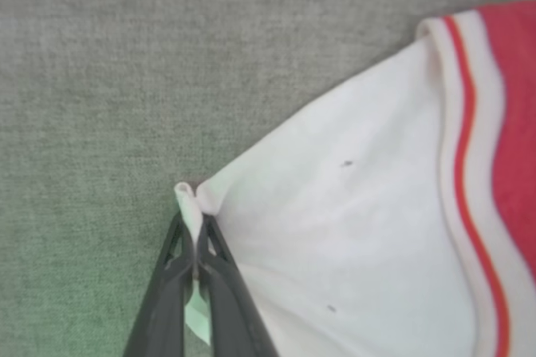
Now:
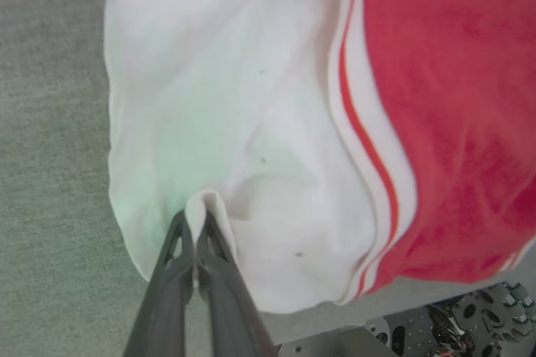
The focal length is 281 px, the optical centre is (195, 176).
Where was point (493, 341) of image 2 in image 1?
out of view
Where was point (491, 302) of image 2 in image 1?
out of view
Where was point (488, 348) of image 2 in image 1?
out of view
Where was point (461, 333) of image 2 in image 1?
out of view
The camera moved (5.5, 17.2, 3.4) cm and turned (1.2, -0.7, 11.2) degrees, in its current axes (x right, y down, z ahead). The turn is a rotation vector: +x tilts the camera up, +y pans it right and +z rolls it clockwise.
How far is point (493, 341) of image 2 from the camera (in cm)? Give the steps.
Match in image 1: out of view, so can't triangulate
Depth ~ 45.2 cm
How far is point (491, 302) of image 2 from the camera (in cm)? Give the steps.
Match in image 1: out of view, so can't triangulate
Depth ~ 44.2 cm
